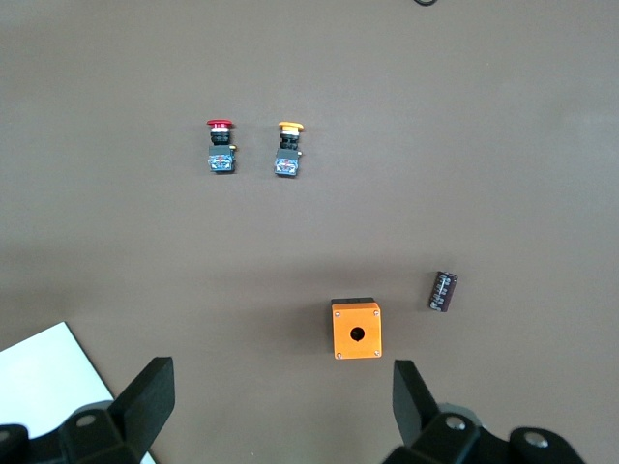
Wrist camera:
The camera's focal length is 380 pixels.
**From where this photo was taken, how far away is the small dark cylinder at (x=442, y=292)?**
60.3 cm

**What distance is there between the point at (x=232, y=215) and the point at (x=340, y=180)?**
18.6 cm

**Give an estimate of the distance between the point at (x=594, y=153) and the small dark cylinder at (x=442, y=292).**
33.5 cm

